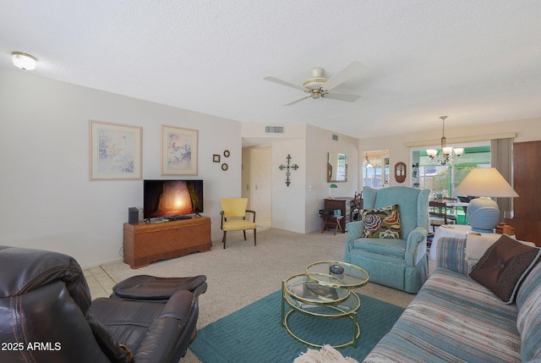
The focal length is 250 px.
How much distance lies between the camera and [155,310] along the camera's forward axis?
156 cm

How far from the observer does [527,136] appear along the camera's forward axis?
4.86 meters

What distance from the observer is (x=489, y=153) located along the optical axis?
6.21 m

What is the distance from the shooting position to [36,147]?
9.93ft

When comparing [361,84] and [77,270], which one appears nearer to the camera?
[77,270]

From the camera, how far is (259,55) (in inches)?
96.3

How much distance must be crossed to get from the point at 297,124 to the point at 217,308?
4.13m

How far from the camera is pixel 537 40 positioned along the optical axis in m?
2.19

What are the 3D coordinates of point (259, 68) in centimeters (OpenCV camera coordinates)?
(-12, -126, 273)

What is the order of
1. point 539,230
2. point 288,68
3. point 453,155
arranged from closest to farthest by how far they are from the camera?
1. point 288,68
2. point 539,230
3. point 453,155

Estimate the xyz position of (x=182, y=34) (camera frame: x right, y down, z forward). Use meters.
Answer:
(-0.76, -1.27, 2.12)

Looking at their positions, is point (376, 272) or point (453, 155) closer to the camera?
point (376, 272)

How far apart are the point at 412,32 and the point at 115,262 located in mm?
4524

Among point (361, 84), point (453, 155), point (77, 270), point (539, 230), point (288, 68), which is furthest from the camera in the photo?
point (453, 155)

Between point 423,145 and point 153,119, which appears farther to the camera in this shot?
point 423,145

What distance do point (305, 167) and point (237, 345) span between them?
4.11 meters

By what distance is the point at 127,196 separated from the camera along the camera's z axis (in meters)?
3.76

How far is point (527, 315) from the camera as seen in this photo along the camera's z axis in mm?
1238

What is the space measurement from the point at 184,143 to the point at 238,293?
9.19ft

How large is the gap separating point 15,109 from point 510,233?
19.2ft

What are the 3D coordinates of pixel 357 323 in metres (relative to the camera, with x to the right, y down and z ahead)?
(0.72, 1.17, 2.03)

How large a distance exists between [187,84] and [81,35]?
120 centimetres

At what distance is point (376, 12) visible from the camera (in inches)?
71.5
